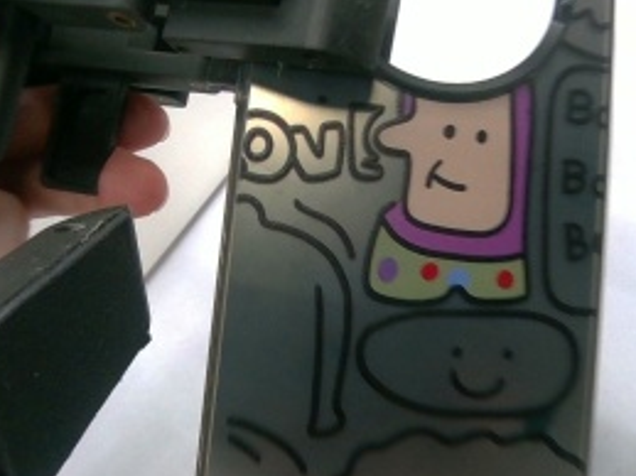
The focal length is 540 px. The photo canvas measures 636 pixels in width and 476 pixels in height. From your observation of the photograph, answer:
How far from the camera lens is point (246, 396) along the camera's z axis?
10.5cm

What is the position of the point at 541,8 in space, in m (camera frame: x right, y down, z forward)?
(0.123, -0.127, 0.281)

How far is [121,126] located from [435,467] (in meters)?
0.112

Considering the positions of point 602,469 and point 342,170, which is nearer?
point 342,170

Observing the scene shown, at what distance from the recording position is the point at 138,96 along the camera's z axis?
5.91 inches

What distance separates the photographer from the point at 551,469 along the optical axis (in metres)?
0.099

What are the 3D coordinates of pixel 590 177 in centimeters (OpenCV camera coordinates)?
(5.4, -1.2, 10.1)

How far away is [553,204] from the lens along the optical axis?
3.97 inches

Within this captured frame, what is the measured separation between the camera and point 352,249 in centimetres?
10.3

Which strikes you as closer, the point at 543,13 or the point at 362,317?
the point at 362,317

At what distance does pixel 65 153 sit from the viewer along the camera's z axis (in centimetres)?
13.8

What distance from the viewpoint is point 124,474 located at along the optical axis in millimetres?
255

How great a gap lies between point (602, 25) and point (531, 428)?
0.272ft

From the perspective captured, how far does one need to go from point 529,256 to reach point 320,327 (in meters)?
0.043

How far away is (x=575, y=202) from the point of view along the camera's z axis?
0.330 ft

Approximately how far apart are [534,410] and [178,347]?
22.0cm

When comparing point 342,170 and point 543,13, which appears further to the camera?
point 543,13
